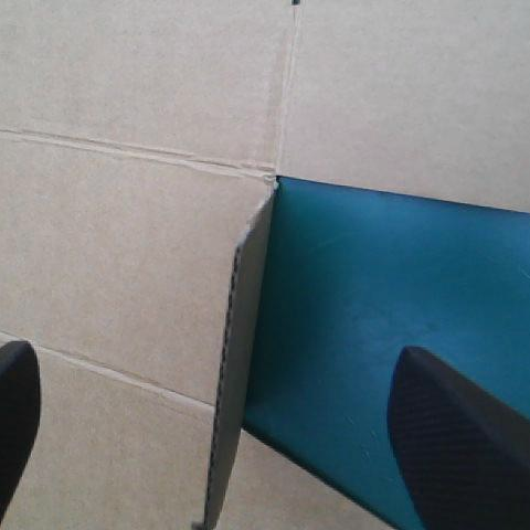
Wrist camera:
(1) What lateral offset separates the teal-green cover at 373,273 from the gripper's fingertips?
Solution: right 2 inches
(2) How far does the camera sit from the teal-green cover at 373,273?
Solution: 8 inches
